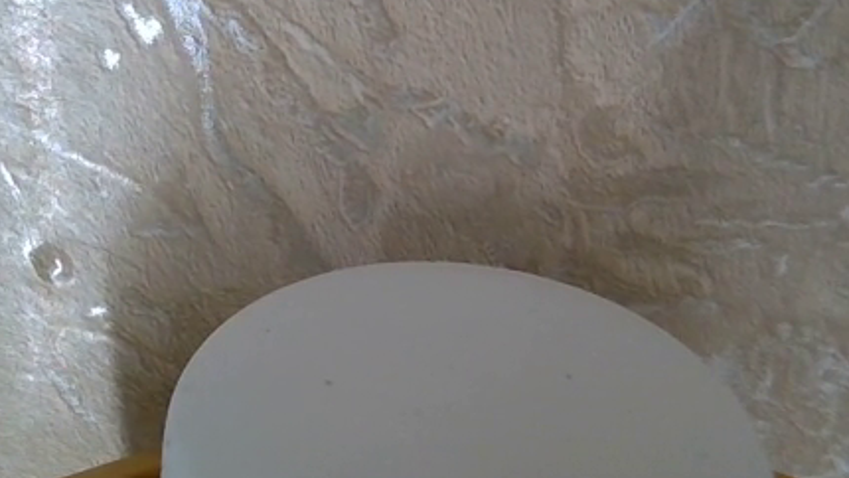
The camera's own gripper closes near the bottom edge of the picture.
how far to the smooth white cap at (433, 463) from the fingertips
Something like 0.039 m.
